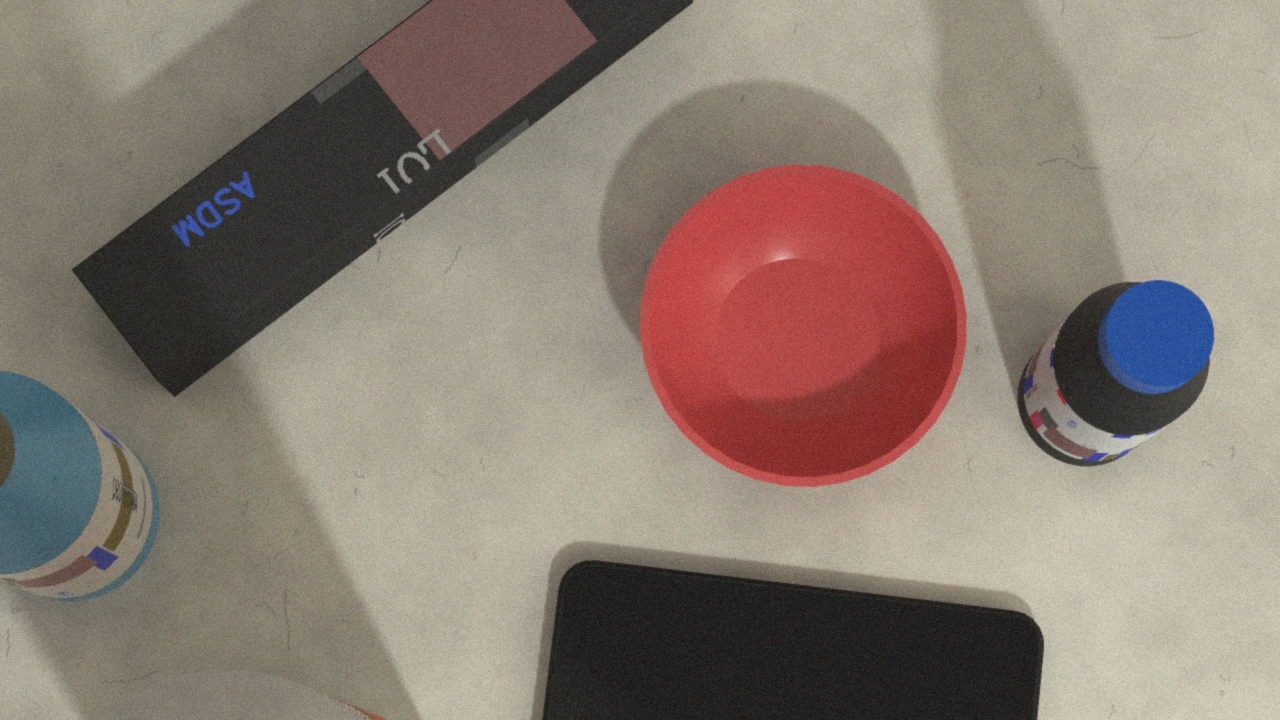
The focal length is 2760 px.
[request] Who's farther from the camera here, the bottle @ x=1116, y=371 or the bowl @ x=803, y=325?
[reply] The bowl.
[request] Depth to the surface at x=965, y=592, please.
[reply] 34.4 inches.
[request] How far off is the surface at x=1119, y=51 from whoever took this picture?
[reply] 35.5 inches.
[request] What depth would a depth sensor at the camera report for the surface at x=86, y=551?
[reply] 31.2 inches.
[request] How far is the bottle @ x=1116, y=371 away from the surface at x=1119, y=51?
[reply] 6.8 inches.
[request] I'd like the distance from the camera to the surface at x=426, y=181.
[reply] 34.0 inches.
